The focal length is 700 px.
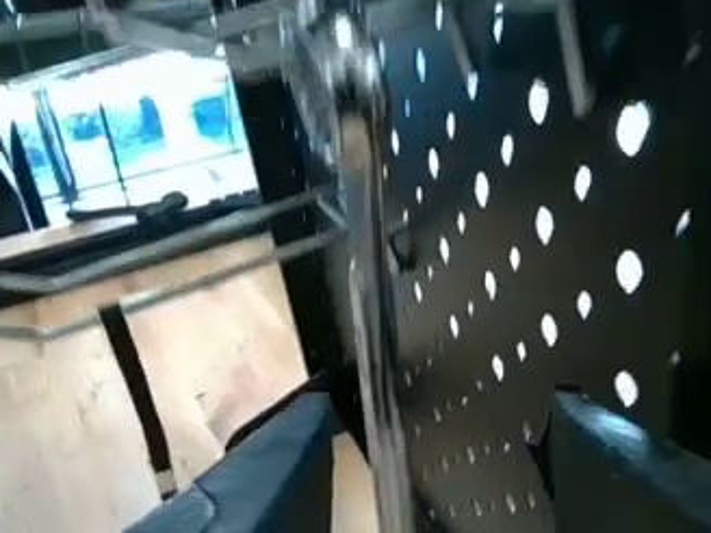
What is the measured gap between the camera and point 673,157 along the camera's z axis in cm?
10.1

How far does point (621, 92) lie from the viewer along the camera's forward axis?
4.27 inches

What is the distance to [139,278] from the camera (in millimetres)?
657

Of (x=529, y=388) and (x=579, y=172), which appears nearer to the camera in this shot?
(x=579, y=172)

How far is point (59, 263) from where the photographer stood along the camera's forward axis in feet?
2.21

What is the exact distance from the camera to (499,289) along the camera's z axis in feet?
0.56

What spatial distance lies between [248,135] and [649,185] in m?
0.27

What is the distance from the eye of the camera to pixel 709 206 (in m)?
0.10

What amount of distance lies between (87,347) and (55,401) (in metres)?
0.07

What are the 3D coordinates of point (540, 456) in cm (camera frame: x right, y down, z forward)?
(4.8, 4.9, 17.7)

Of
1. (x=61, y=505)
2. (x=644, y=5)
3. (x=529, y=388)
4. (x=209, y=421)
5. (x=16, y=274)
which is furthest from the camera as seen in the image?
(x=16, y=274)

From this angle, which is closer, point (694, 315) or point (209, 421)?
point (694, 315)

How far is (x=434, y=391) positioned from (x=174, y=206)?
0.55m

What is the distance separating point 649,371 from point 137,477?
352 millimetres

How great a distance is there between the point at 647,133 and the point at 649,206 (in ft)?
0.04

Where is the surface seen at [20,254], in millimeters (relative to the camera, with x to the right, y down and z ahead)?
(-330, -11, 702)

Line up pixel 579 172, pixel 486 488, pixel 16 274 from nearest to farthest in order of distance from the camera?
pixel 579 172 < pixel 486 488 < pixel 16 274

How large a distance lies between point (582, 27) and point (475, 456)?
14.9cm

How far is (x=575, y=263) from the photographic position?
135 millimetres

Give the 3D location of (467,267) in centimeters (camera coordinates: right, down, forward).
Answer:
(3.0, 0.0, 18.6)

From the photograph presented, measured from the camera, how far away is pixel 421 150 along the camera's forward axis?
192 mm

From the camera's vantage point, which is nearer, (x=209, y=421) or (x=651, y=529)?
(x=651, y=529)

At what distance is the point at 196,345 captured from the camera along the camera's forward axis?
0.54 metres
